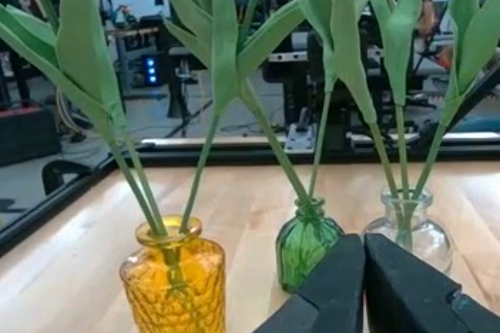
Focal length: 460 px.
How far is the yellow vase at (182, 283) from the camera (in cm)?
31.7
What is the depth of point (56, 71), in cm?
22.6
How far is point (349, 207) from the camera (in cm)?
60.7
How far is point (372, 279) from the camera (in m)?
0.095
